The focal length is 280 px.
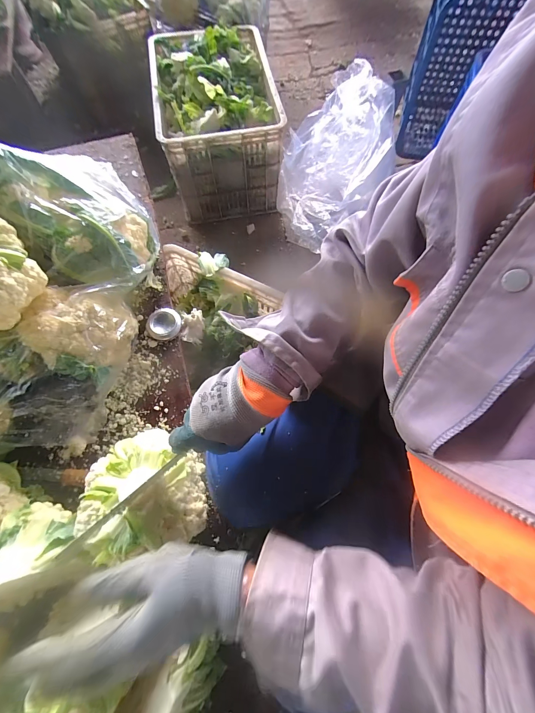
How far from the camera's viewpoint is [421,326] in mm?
201

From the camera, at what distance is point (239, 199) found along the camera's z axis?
999 mm

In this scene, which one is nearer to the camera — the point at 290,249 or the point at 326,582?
the point at 326,582

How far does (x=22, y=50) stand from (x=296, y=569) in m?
2.424

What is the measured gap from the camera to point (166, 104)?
92.2cm

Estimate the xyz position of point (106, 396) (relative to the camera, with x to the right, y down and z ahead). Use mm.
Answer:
(-287, 71, 503)

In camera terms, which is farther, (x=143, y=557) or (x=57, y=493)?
(x=57, y=493)

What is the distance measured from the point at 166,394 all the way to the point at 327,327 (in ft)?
1.102

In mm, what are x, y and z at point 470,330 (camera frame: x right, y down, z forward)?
(126, -16, 175)

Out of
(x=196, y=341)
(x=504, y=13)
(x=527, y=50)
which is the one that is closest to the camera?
(x=527, y=50)

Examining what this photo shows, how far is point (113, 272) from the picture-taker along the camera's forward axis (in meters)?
0.464

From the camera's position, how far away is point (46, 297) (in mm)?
424

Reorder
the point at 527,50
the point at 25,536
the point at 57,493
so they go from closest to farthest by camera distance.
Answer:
the point at 527,50
the point at 25,536
the point at 57,493

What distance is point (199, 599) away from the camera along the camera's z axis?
0.228 meters

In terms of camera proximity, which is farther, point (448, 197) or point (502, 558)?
point (448, 197)

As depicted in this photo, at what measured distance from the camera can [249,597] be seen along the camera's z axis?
23.3 cm

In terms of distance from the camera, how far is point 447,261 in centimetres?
20.9

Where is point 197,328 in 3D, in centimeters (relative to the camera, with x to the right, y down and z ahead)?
(-15.2, -6.1, 61.3)

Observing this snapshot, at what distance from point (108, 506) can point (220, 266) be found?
0.479 meters

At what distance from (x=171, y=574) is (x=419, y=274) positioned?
1.023 feet

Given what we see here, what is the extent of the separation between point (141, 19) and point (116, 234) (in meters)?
1.399

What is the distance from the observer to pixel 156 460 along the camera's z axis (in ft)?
1.236
